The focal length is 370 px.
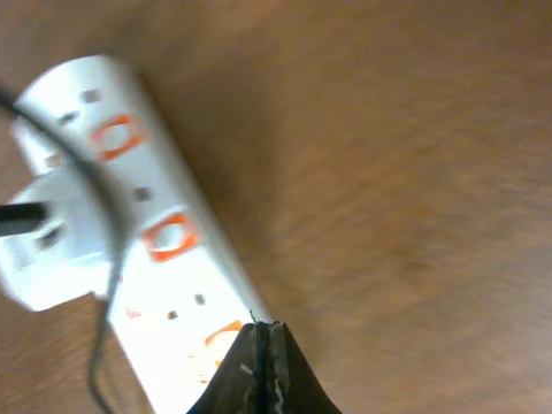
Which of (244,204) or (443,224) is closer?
(443,224)

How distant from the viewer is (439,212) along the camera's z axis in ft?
0.493

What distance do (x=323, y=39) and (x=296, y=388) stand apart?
5.59 inches

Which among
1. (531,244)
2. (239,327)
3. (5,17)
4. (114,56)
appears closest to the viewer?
(531,244)

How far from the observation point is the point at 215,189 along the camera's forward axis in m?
0.184

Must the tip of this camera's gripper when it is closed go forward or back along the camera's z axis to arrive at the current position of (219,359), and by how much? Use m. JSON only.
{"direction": "forward", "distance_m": 0.069}

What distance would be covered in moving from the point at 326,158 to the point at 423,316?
7.8 centimetres

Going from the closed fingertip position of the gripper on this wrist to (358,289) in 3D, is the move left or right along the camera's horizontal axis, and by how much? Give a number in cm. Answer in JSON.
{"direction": "right", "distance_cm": 3.8}

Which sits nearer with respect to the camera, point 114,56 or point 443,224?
point 443,224

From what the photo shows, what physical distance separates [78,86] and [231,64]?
0.074 meters

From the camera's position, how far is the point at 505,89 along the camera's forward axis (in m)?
0.139

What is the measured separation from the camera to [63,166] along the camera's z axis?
147mm

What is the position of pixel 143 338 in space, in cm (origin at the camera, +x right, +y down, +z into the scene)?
(-6.4, 6.3, 17.7)

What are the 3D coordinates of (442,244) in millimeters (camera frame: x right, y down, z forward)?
(67, 15, 151)

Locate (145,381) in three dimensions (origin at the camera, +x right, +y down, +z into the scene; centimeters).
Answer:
(-6.4, 8.5, 18.1)

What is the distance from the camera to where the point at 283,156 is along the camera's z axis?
170mm

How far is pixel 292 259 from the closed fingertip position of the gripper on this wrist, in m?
0.080

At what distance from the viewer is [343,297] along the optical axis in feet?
0.548

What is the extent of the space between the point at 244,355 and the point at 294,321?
107 mm

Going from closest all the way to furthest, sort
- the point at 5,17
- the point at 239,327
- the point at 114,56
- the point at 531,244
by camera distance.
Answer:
1. the point at 531,244
2. the point at 239,327
3. the point at 114,56
4. the point at 5,17

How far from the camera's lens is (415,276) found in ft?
0.511

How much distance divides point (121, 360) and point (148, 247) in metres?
0.095

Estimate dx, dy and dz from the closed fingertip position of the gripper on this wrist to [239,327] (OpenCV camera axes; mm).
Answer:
(-13, 18, 68)

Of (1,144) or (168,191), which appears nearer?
(168,191)

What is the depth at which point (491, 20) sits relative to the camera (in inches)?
5.44

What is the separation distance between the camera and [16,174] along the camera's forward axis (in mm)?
236

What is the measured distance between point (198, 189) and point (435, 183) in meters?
0.109
